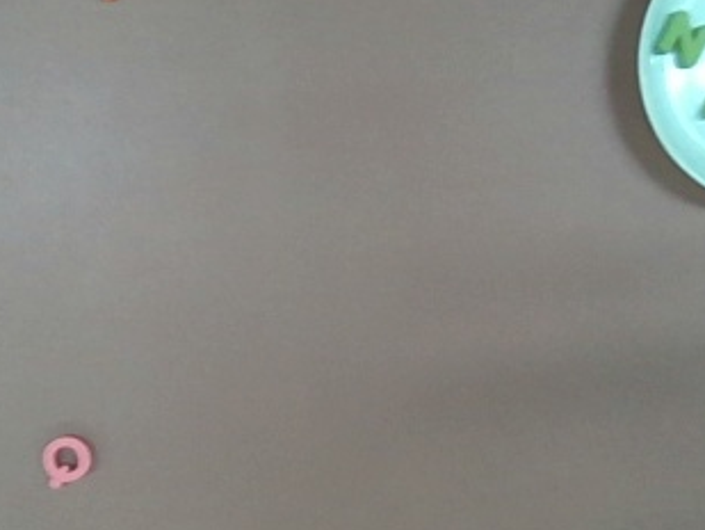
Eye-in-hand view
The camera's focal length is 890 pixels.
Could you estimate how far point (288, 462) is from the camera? Approximately 63cm
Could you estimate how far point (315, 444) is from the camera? Approximately 63cm
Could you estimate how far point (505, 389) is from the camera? Approximately 63cm
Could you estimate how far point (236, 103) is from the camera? Approximately 61cm
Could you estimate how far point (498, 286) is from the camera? Approximately 63cm
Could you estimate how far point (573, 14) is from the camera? Approximately 62cm
